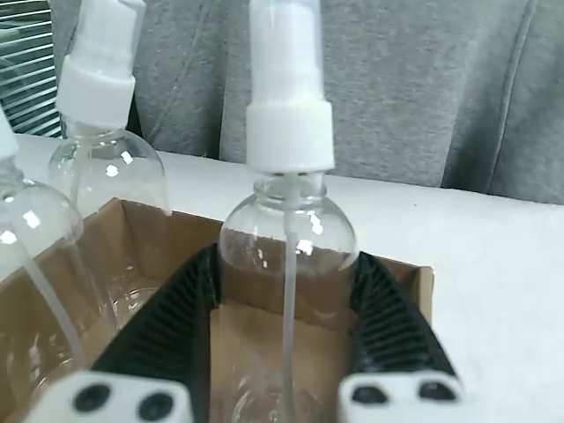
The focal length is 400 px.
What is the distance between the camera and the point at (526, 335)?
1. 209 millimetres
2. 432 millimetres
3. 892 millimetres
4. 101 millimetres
1
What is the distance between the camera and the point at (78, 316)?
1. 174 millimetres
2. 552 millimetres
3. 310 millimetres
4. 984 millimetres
1
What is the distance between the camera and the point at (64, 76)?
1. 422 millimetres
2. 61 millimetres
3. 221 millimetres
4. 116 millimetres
4
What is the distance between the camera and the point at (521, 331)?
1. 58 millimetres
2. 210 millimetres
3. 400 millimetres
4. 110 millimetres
2
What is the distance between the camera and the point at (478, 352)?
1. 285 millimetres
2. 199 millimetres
2
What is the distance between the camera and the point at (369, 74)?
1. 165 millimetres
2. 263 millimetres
2
